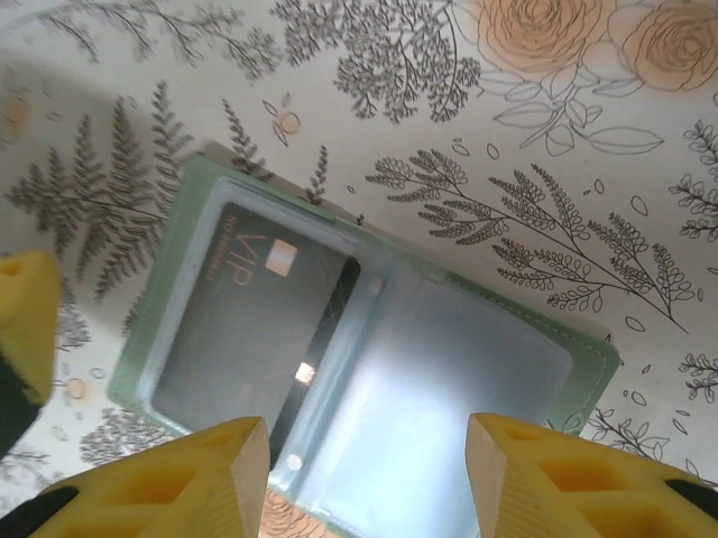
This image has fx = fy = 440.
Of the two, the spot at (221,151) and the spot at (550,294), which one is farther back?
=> spot at (221,151)
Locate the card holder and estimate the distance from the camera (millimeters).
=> (472,370), 141 millimetres
